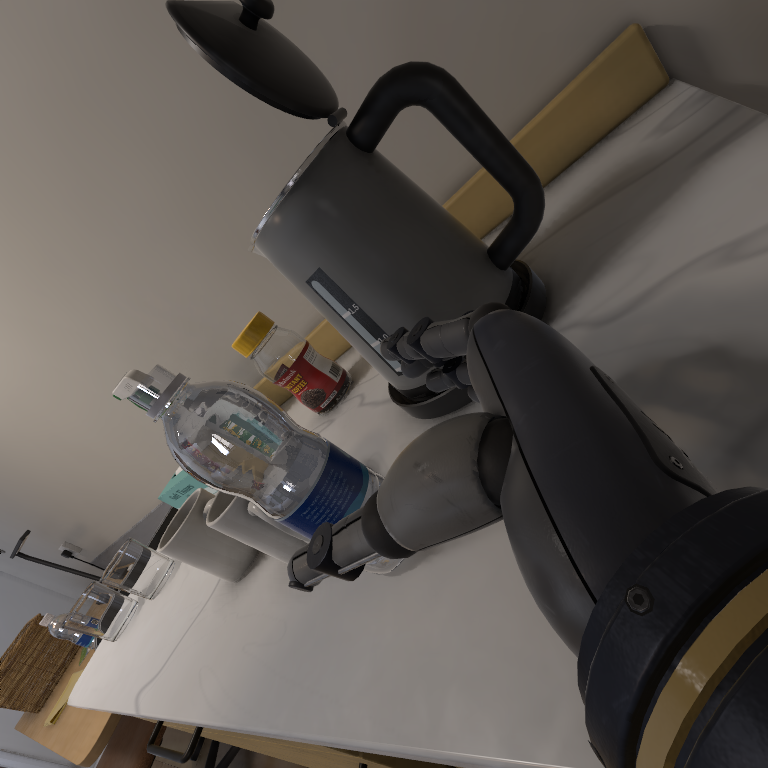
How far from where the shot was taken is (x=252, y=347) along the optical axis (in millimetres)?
543

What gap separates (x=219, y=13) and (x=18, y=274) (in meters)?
0.81

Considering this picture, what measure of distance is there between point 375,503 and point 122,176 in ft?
2.32

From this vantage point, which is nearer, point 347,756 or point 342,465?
point 342,465

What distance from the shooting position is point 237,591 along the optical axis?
461mm

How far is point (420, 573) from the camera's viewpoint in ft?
0.85

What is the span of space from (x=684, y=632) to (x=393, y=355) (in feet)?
0.56

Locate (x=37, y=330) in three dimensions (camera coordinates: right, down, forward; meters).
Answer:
(-0.763, -0.118, 0.880)

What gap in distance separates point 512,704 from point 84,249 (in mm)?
877

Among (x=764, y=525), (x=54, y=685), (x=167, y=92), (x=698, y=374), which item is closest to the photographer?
(x=764, y=525)

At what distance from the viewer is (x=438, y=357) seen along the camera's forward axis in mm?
177

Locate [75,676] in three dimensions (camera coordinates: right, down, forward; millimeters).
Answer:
(-1008, 956, 1306)

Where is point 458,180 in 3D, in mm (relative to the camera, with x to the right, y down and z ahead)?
(97, -265, 521)

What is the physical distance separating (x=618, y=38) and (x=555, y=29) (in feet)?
0.20

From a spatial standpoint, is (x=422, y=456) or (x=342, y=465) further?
(x=342, y=465)

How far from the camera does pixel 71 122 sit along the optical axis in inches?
22.09

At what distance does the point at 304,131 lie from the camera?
51.5 centimetres

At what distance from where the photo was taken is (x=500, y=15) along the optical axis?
0.41 metres

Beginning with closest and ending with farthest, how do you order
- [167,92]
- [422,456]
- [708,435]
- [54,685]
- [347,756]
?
[422,456] → [708,435] → [347,756] → [167,92] → [54,685]

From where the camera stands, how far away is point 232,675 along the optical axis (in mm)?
359

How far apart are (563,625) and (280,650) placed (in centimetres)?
32.9

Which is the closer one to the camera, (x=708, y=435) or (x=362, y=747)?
(x=708, y=435)

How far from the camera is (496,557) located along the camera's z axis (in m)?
0.22
